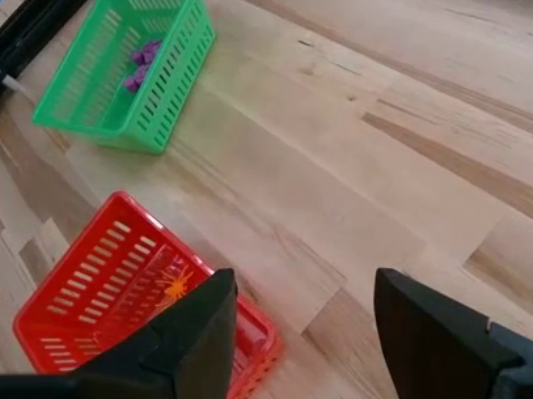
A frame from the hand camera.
Query: The green basket located at (122,59) should sit in the middle of the final image. Adding canvas is not allowed, only trimming: which side, left or right?
Result: Right
Query: Would cropping away the left half of this picture keep the part of the red basket located at (126,305) in view?
Result: No
